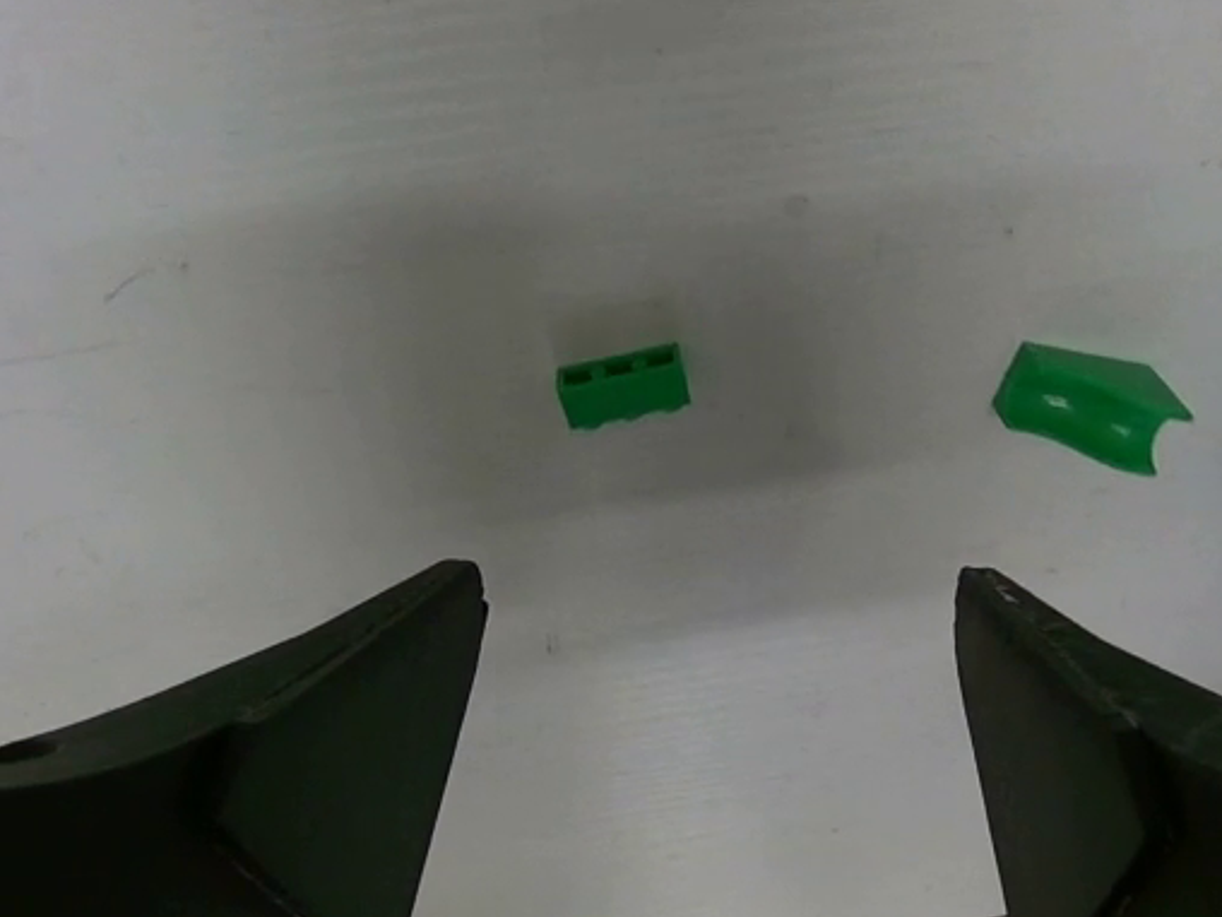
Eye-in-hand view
> Would the small green lego near (1105, 405) sit on the left once the photo is rotated through 180 degrees?
Yes.
> An arrow in the image starts at the small green brick near (633, 386) and ends at the small green lego near (1105, 405). Ignoring vertical movement, which way does it point, left or right?
Right.
